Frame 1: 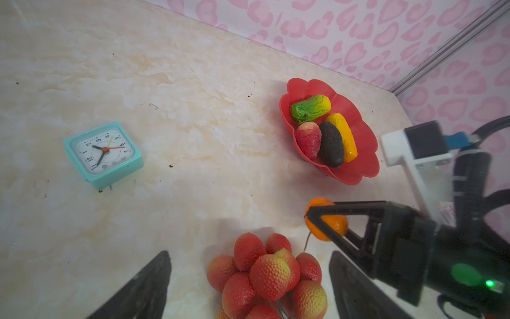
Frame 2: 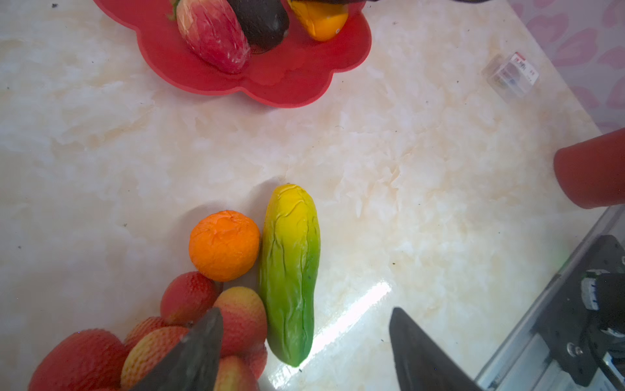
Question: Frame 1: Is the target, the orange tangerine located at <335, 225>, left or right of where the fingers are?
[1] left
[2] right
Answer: [2]

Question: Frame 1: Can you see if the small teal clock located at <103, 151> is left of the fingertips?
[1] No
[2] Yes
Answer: [2]

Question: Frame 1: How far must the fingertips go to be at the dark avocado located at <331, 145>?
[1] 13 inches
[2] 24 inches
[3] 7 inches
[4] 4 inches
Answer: [1]

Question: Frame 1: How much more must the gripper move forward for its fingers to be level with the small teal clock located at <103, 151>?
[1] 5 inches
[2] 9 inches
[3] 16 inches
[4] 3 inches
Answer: [1]

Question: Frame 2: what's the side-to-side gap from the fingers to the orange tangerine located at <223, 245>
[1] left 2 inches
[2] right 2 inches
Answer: [1]

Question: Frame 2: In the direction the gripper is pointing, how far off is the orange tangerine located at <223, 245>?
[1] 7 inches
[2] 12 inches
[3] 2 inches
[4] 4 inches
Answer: [3]

